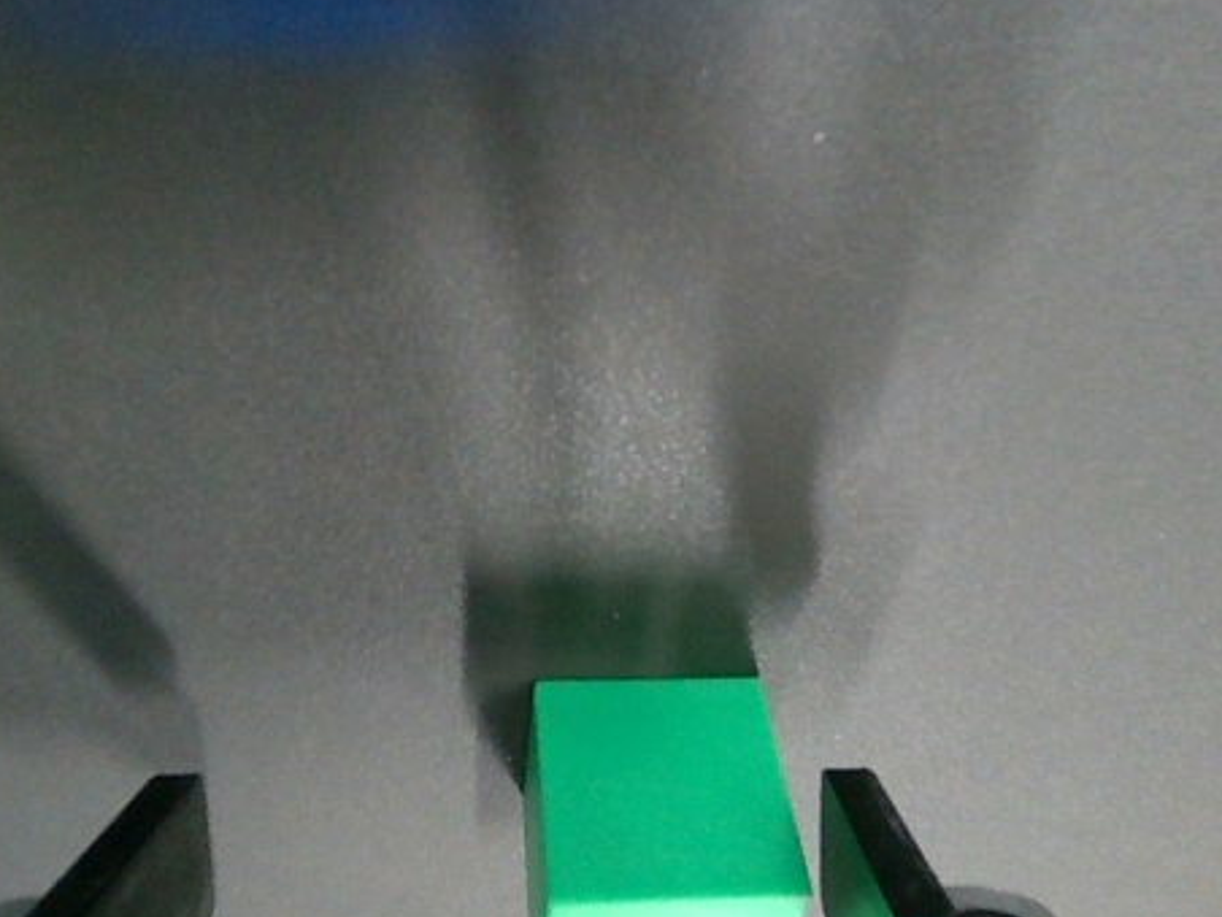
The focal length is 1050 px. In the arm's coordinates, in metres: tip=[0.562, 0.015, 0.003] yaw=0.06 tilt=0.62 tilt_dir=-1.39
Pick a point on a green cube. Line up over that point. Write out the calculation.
Green cube: at (663, 839)
Going straight down, the gripper lands at: (518, 840)
Offset right in the image ≈ 0.020 m
Offset up in the image ≈ 0.024 m
Image right, in the arm's axes = (cos(yaw), sin(yaw)) = (cos(0.06), sin(0.06)) = (0.998, 0.060)
Image up, in the arm's axes = (-sin(yaw), cos(yaw)) = (-0.060, 0.998)
Move = offset right × image right + offset up × image up = 0.020 × (0.998, 0.060) + 0.024 × (-0.060, 0.998) = (0.019, 0.025) m
Goal = tip + move = (0.562, 0.015) + (0.019, 0.025) = (0.581, 0.040) m
Distance to move = √(0.019² + 0.025²) = 0.031 m
Already lined up (within 0.02 m)? 0.031 ≥ 0.02, so no
